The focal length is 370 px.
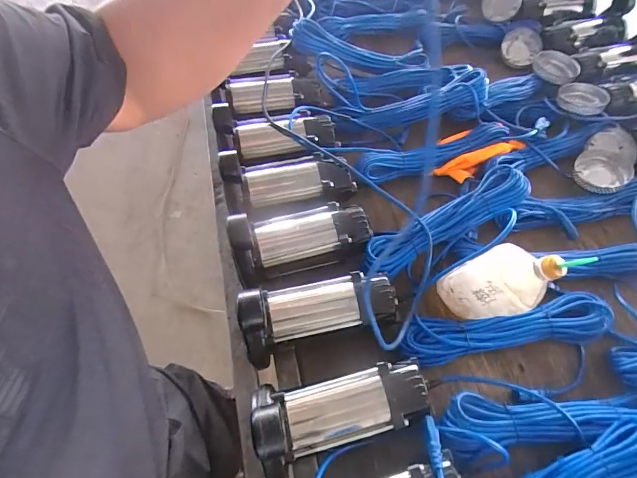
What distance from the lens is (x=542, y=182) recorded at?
2.518 feet

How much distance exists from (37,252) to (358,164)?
0.602 metres

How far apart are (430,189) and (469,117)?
0.203 metres

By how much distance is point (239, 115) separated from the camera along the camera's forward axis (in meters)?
0.801

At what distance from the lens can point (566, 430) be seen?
1.655 feet

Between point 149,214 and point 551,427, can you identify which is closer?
point 551,427

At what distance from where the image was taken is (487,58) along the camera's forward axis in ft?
3.361

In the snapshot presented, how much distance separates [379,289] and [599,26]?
0.931 metres

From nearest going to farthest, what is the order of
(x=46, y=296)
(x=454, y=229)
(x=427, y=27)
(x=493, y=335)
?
1. (x=46, y=296)
2. (x=493, y=335)
3. (x=454, y=229)
4. (x=427, y=27)

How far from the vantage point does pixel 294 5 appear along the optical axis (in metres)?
0.983

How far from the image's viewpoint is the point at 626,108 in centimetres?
80.2

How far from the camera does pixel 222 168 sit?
0.637 m

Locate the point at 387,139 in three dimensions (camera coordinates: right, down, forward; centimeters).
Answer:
(15.3, -21.7, 80.8)

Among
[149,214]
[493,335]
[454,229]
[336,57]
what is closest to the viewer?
[493,335]

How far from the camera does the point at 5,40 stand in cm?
26.2

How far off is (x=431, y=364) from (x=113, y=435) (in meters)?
0.441

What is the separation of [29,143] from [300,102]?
60.4 centimetres

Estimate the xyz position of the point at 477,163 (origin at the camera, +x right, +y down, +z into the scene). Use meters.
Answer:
(0.335, -0.158, 0.759)

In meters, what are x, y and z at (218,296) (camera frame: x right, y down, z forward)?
(-0.383, 0.224, 1.500)

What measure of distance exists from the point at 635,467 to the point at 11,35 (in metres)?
0.774

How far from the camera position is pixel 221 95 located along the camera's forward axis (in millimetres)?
780

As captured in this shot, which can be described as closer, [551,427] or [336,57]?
[551,427]

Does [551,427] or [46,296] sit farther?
[551,427]
